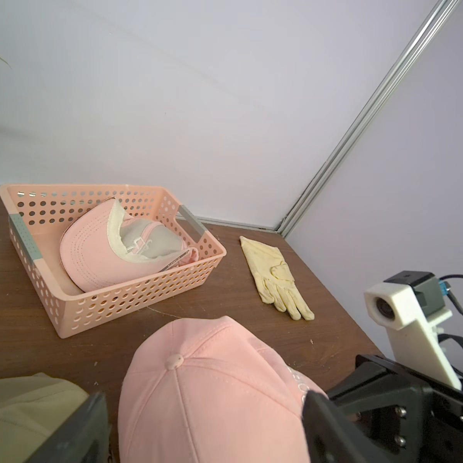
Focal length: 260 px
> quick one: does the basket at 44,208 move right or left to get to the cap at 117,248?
right
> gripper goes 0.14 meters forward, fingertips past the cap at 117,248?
No.
